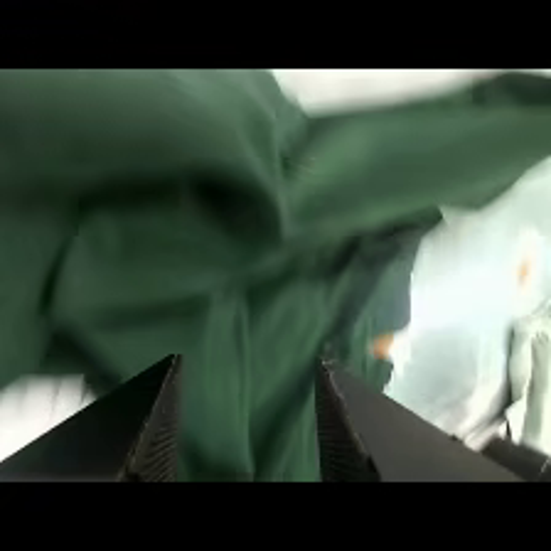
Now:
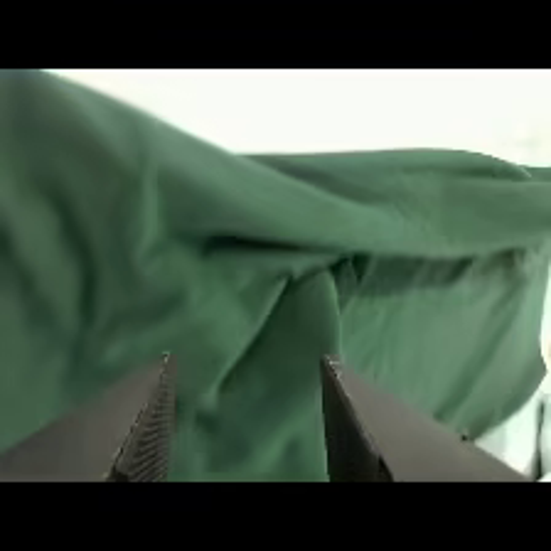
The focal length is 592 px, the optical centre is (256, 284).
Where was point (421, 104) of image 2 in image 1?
out of view
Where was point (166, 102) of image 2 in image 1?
out of view
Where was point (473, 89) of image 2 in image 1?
out of view
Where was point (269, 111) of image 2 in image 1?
out of view
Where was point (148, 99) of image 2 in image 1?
out of view
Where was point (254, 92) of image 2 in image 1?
out of view
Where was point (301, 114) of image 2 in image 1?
out of view
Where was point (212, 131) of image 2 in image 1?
out of view
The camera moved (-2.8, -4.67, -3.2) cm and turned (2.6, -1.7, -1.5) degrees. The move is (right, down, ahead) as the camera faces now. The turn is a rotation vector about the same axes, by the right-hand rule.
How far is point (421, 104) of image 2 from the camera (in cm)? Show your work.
Match in image 1: out of view, so can't triangulate
Depth ≈ 44.7 cm
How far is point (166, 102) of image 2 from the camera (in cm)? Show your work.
Match in image 1: out of view, so can't triangulate
Depth ≈ 29.5 cm
